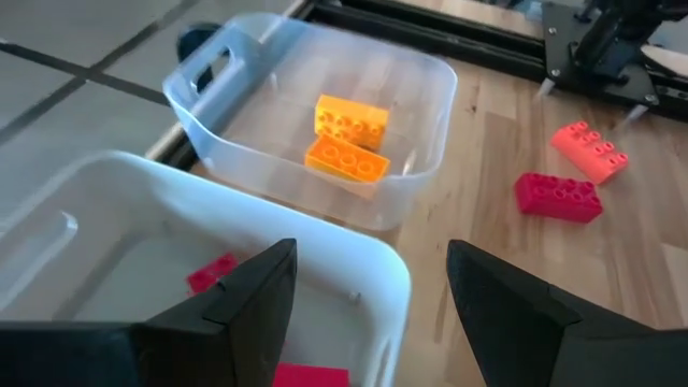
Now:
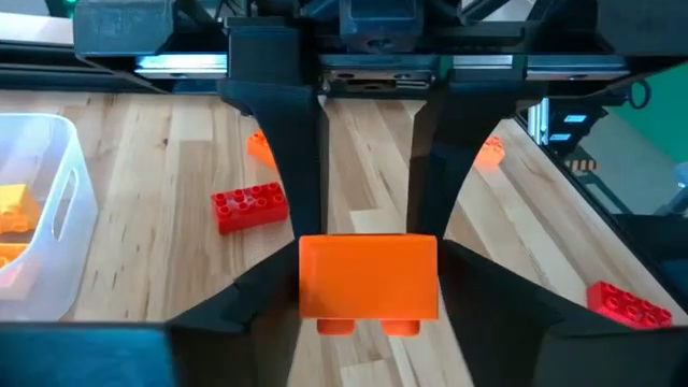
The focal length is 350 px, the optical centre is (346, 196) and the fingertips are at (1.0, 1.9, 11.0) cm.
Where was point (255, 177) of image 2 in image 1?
[557, 170]
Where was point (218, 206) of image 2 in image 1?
[532, 185]
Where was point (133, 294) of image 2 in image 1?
[444, 233]
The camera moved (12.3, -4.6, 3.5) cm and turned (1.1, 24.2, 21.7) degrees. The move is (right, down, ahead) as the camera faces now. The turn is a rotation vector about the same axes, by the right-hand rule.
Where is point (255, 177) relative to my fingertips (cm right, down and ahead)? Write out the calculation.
Same point in image 1: (557, 170)
Lens distortion: small
With the camera's turn undone = (557, 170) rotated by (-1.1, -24.2, -21.7) degrees = (372, 139)
Parallax in x = 372 - 255 = 117 px
Pixels from centre = 372 - 346 = 26 px
Depth = (focal length * move right - pixels from centre * move ahead) / parallax = (350 * 12.3 - 26 * 3.5) / 117 = (4305 - 91) / 117 = 4214 / 117 = 36.0 cm
Right of the camera = (x - centre x) * depth / focal length = (255 - 346) * 36.0 / 350 = -9.4 cm
Down from the camera = (y - centre y) * depth / focal length = (177 - 196) * 36.0 / 350 = -2.0 cm
From the fingertips = (right, down, depth) - fingertips = (-9.4, -2.0, 36.0) - (1.0, 1.9, 11.0) = (-10.4, -3.9, 25.0) cm
Between the fingers? no
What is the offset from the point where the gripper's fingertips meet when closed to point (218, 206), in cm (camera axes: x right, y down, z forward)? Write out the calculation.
Same point in image 1: (532, 185)
Lens distortion: small
With the camera's turn undone = (532, 185) rotated by (-1.1, -24.2, -21.7) degrees = (359, 158)
Parallax in x = 359 - 218 = 141 px
Pixels from centre = 359 - 346 = 13 px
Depth = (focal length * move right - pixels from centre * move ahead) / parallax = (350 * 12.3 - 13 * 3.5) / 141 = (4305 - 45.5) / 141 = 4259.5 / 141 = 30.2 cm
Right of the camera = (x - centre x) * depth / focal length = (218 - 346) * 30.2 / 350 = -11.0 cm
Down from the camera = (y - centre y) * depth / focal length = (206 - 196) * 30.2 / 350 = 0.9 cm
From the fingertips = (right, down, depth) - fingertips = (-11.0, 0.9, 30.2) - (1.0, 1.9, 11.0) = (-12.0, -1.0, 19.2) cm
Between the fingers? no
